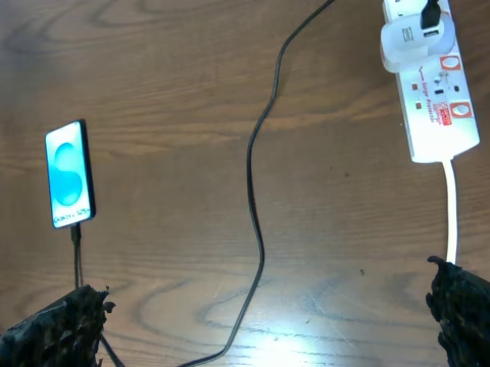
Q: With y measured upward from the image's bottom edge, is the y of the black plug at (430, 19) greater than the y of the phone?
A: yes
Q: Putting the black plug and the phone in a lunchbox without changing their sideways order in the image, on which side does the phone end up: left or right?
A: left
Q: To have a horizontal scan of the image reach the phone before the black plug, should it begin at the right or left edge?
A: left
Q: Advising a photographer using on-camera flash on two matching objects: which risks being underexposed, the black plug or the phone?
A: the phone
Q: If someone wrongly assumed the black plug and the phone were equally far from the camera, would they overestimate or underestimate how big the black plug is compared with the phone?
A: overestimate
Q: Using top-left origin pixel coordinates, which of the phone or the black plug has the maximum vertical coordinate?
A: the phone
